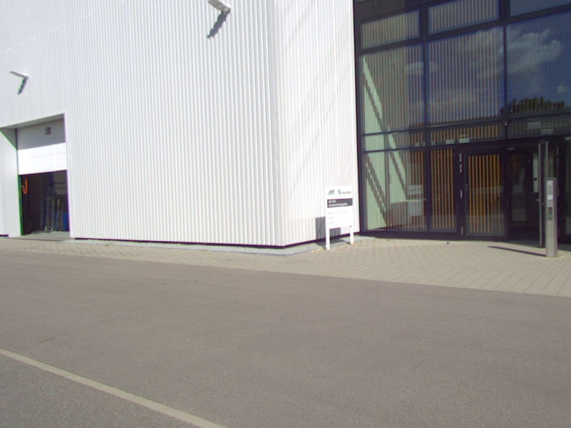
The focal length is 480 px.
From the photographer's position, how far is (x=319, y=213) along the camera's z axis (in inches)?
505

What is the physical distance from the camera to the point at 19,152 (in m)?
20.5

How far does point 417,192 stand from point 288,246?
4.14 meters

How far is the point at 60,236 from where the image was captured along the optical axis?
806 inches

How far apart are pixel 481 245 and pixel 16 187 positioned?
1841cm

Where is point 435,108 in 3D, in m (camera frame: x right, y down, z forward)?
(4.09, -2.81, 13.02)

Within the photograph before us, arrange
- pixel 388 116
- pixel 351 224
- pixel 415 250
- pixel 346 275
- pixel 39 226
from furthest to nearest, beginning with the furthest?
pixel 39 226 > pixel 388 116 > pixel 351 224 > pixel 415 250 > pixel 346 275

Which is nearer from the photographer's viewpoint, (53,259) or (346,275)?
(346,275)

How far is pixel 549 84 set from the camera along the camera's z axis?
11386 mm

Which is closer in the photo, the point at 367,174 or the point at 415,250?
the point at 415,250

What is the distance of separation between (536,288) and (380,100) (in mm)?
10568

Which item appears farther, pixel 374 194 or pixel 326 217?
pixel 374 194

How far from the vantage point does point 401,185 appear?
17.0 meters

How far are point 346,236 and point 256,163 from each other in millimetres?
3898

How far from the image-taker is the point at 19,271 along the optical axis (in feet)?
36.4

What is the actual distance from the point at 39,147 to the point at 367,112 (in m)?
13.1

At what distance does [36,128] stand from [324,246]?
1378 cm

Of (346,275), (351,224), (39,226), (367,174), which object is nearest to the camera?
(346,275)

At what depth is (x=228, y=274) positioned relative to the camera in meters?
9.04

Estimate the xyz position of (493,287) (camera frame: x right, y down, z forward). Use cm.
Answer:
(297, 101, 679)

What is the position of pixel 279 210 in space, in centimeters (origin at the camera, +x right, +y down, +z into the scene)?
(-14, -9, 1151)

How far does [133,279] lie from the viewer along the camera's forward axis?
913 centimetres

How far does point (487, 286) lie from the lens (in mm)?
6826
